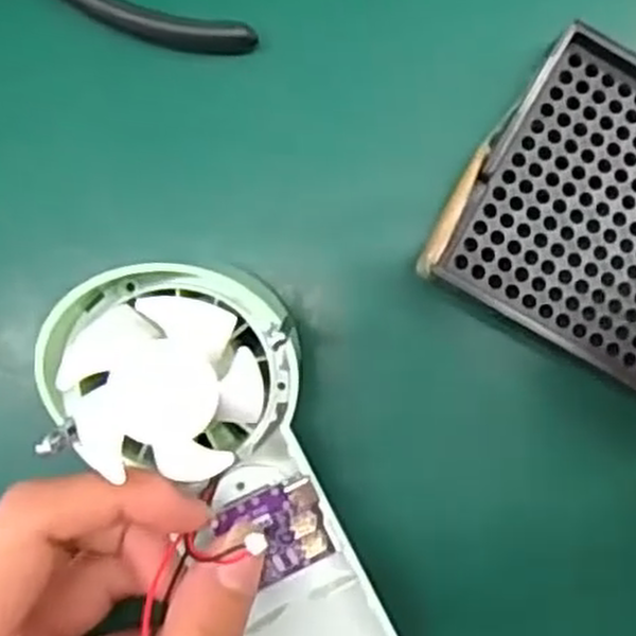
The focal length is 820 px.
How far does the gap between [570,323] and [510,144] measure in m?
0.06

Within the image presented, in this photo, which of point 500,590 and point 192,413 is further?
point 500,590

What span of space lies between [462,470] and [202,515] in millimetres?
95

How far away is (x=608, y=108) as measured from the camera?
0.24 meters

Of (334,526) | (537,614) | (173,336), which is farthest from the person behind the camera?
(537,614)

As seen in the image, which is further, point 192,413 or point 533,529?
point 533,529

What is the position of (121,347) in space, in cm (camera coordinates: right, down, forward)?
(-4.8, 0.7, 21.5)

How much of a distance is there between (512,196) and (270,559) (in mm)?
128

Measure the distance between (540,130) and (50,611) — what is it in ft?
0.65

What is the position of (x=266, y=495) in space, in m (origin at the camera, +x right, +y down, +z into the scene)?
(-0.013, 0.050, 0.239)

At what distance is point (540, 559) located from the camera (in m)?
0.28

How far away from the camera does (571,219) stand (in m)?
0.24

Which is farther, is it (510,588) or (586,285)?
(510,588)

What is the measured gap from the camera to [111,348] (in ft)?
0.71

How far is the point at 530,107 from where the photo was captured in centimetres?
24.5

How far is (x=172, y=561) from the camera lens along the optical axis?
23.4cm

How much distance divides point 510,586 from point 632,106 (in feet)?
0.55

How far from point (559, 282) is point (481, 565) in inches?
4.10

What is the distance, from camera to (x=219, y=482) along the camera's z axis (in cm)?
24.3

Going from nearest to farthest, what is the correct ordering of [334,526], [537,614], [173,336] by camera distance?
[173,336], [334,526], [537,614]

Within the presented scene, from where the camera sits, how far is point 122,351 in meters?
0.21

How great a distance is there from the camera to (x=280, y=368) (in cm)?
23.2

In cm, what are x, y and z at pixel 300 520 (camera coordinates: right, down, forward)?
(-0.4, 5.6, 23.4)
